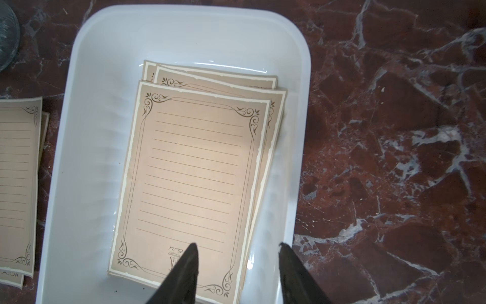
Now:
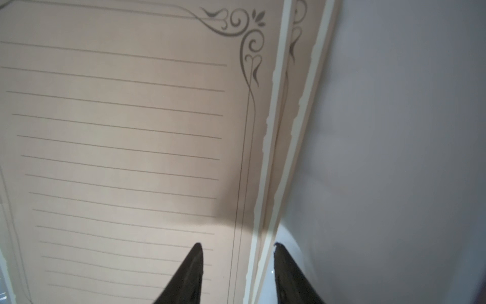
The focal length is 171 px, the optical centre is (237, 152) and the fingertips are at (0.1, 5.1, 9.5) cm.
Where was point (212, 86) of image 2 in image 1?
[237, 134]
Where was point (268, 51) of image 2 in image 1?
[260, 123]
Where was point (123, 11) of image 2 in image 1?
[207, 106]
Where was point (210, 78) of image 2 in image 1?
[237, 131]
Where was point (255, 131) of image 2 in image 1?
[253, 153]
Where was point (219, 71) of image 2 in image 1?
[241, 129]
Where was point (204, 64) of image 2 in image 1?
[235, 126]
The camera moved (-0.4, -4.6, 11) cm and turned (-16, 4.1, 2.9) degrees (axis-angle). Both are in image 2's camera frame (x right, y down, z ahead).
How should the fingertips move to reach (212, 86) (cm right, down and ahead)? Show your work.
Match in image 1: (237, 134)
Lens distortion: small, but non-square pixels can throw off triangulation
Depth by eye ≈ 8.9 cm
Right of the camera ≈ -1.3 cm
Down from the camera ≈ -3.2 cm
From the fingertips = (right, down, depth) − fingertips = (-1.3, -3.2, 8.9) − (0.1, 5.1, 9.5) = (-1.4, -8.3, -0.6) cm
Between the fingers? no
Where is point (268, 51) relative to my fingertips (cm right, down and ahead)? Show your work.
Match in image 1: (260, 123)
Lens distortion: small, but non-square pixels can throw off triangulation
Depth by eye ≈ 8.3 cm
Right of the camera ≈ 1.5 cm
Down from the camera ≈ -4.6 cm
From the fingertips = (right, down, depth) − fingertips = (1.5, -4.6, 8.3) − (0.1, 5.1, 9.5) = (1.4, -9.7, -1.2) cm
Between the fingers? no
